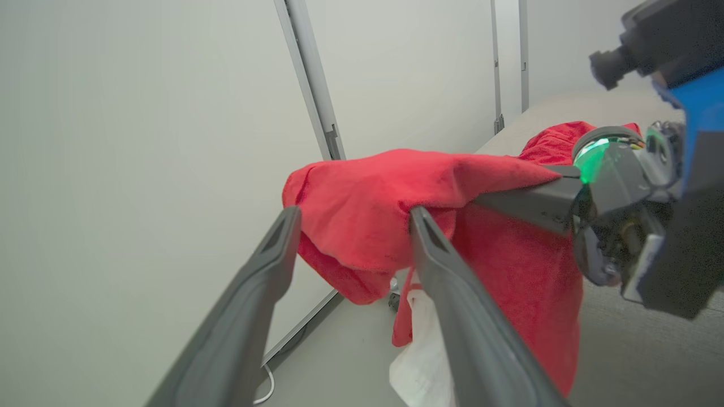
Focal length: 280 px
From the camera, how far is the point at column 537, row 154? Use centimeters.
Roughly 42.5 centimeters from the viewpoint.

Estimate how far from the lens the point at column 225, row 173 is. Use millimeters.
536 millimeters from the camera.

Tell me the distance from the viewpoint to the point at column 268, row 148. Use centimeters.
Roughly 59.2 centimeters from the viewpoint.

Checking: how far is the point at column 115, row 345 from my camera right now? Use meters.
The camera is 0.436 meters from the point at column 115, row 345.

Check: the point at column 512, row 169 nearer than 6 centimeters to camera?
no

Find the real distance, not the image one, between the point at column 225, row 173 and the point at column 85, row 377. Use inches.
That's roughly 15.7 inches.

